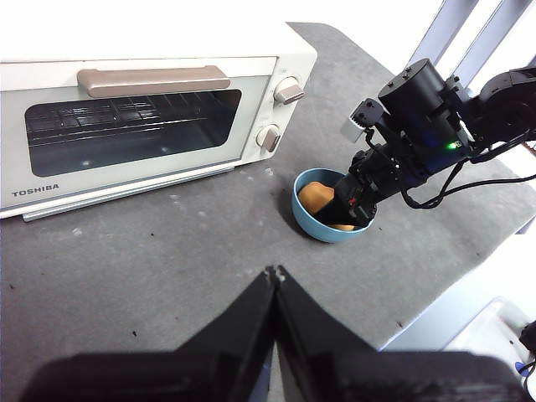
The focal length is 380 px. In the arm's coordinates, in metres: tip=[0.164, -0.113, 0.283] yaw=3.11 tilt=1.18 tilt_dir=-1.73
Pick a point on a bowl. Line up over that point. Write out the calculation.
Bowl: at (314, 224)
Spot straight below the gripper: below the image
Offset right in the image ~ 0.128 m
Offset up in the image ~ 0.271 m
Image right, in the arm's axes = (cos(yaw), sin(yaw)) = (cos(3.11), sin(3.11)) = (-1.000, 0.032)
Image up, in the arm's axes = (-sin(yaw), cos(yaw)) = (-0.032, -1.000)
Move = offset right * image right + offset up * image up = 0.128 * (-1.000, 0.032) + 0.271 * (-0.032, -1.000) = (-0.137, -0.267) m
New position = tip + move = (0.164, -0.113) + (-0.137, -0.267) = (0.027, -0.380) m
Length of the move = sqrt((-0.137)**2 + (-0.267)**2) = 0.300 m
Already lined up (within 0.02 m)? 0.300 >= 0.02, so no
